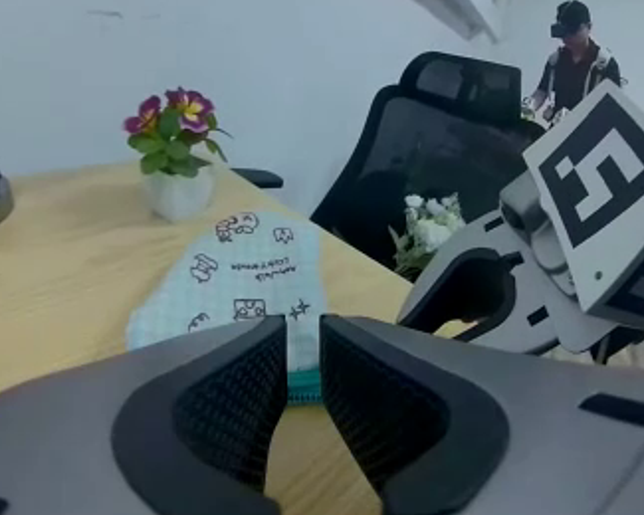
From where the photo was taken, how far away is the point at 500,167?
665 mm

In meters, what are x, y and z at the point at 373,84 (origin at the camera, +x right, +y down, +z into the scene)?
(0.247, -0.770, 1.186)

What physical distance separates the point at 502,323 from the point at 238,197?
36.3cm

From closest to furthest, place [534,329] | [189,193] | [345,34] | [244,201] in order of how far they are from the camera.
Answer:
[534,329] < [189,193] < [244,201] < [345,34]

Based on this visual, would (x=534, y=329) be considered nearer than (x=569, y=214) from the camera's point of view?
No

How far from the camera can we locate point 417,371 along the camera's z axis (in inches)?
2.92

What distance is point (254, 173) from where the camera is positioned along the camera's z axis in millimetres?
716

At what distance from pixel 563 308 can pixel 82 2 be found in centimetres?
76.5

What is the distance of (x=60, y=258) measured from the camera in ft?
0.80

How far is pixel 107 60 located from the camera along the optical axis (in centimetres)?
42.7

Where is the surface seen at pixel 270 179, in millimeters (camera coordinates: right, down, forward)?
(-130, -193, 726)

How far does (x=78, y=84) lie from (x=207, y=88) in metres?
0.31

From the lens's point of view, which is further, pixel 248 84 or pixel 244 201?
pixel 248 84

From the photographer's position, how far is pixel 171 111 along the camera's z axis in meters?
0.26

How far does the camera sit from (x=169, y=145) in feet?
0.87

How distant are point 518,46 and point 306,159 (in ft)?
9.39

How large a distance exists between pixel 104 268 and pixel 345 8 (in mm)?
1097

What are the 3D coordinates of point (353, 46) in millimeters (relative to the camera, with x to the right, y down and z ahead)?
(136, -802, 956)

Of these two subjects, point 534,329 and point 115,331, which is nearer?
point 534,329

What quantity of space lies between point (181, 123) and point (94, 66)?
41.9 cm

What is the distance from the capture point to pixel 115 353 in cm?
19.4

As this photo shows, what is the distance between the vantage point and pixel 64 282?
0.23 meters

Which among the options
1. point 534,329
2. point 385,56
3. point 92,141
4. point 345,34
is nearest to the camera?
point 534,329
